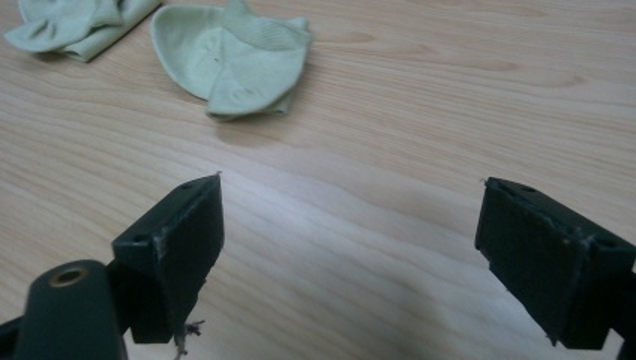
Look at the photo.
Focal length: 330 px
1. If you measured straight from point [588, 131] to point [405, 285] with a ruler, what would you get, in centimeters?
12 cm
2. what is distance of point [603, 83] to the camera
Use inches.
7 in
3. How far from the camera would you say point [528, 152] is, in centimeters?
16 cm
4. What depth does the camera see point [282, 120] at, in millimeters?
175 mm
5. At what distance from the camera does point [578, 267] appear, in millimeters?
63 mm
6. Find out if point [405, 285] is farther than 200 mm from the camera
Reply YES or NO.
NO
